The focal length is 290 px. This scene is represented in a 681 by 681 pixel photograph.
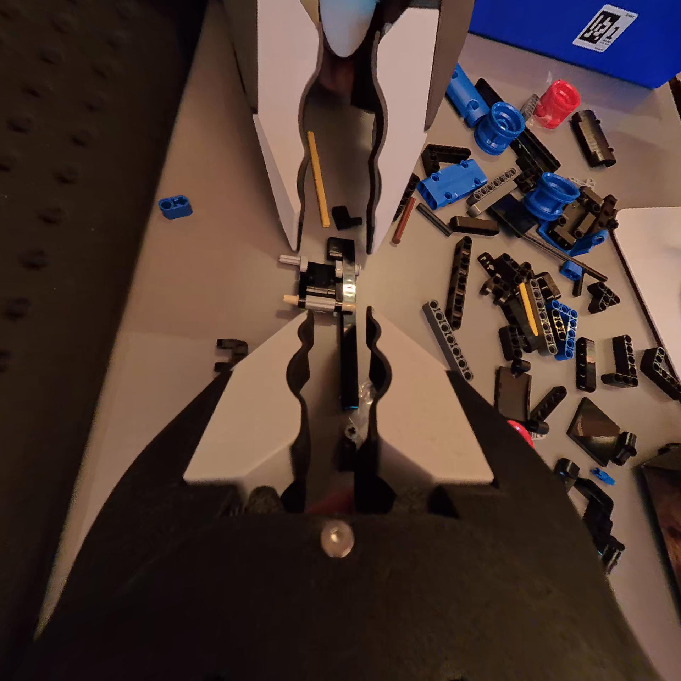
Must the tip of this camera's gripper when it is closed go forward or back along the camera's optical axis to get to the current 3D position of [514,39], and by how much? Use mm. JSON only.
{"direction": "forward", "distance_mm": 125}

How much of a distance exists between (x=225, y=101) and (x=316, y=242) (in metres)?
0.112

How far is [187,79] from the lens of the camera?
0.601ft

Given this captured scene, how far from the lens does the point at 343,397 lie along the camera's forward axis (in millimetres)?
152

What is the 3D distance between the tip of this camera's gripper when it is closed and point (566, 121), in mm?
319

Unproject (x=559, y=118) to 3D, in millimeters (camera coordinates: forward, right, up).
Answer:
(259, 198, 201)

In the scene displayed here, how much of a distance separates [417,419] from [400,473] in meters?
0.015

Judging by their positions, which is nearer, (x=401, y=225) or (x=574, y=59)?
(x=401, y=225)

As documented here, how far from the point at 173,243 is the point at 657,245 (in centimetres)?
39.0

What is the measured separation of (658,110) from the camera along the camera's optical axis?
0.326 metres

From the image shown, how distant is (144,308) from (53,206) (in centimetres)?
5.4

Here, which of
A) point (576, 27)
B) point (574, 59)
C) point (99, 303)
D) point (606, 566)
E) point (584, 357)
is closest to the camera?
point (99, 303)

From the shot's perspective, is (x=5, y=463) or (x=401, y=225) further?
(x=401, y=225)

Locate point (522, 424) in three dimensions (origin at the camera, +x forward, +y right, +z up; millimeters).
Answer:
(179, 114, -52)

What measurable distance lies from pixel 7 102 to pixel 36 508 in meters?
0.178

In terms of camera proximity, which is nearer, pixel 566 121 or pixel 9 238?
pixel 9 238

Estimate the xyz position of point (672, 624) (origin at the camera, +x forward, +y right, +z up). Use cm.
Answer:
(17.2, 20.0, -17.1)

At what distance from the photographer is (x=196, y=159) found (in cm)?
17.1

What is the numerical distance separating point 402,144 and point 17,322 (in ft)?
0.598

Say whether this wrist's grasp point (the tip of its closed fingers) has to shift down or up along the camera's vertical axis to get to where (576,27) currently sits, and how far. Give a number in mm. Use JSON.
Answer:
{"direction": "up", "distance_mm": 280}

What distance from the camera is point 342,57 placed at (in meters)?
0.151

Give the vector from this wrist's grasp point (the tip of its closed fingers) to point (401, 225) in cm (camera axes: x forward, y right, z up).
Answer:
(3.8, 4.0, 6.2)

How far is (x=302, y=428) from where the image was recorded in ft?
0.242

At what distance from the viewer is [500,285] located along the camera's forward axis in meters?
0.196

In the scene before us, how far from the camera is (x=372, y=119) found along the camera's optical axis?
0.704ft

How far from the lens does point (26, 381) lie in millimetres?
109

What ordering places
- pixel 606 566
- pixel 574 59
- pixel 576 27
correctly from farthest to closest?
pixel 574 59
pixel 576 27
pixel 606 566
